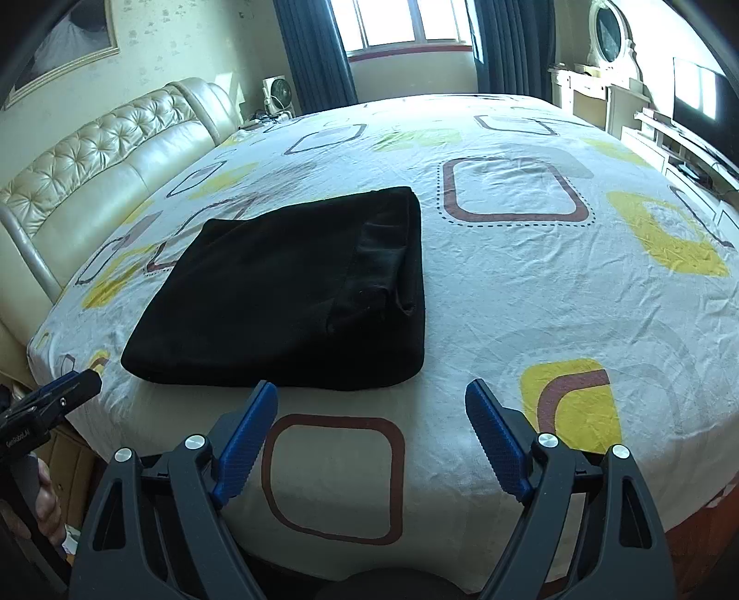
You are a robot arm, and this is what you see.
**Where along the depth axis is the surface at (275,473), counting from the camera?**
About 0.160 metres.

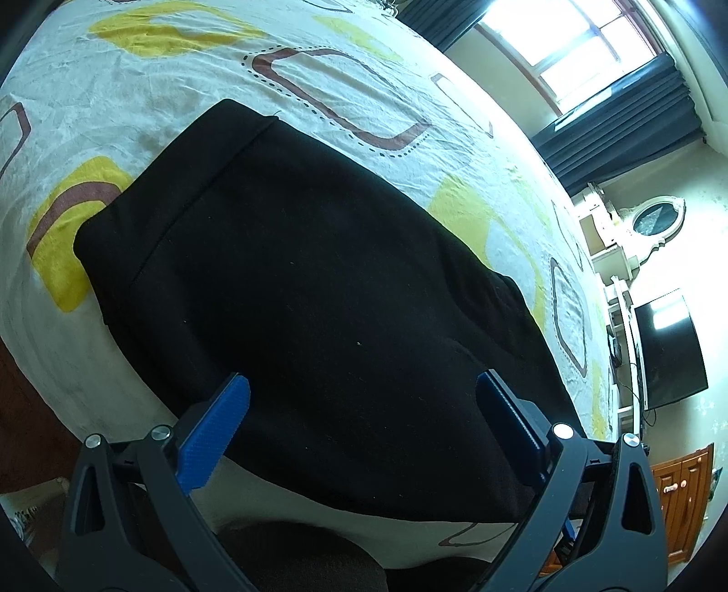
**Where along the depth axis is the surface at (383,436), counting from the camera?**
About 0.130 metres.

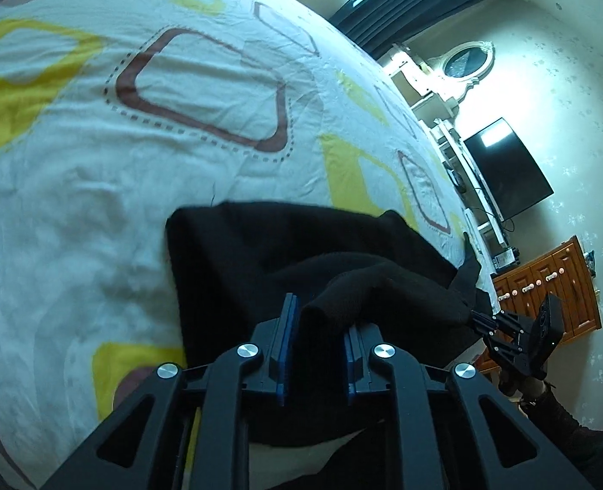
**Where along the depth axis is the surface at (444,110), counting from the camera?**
About 2.077 metres.

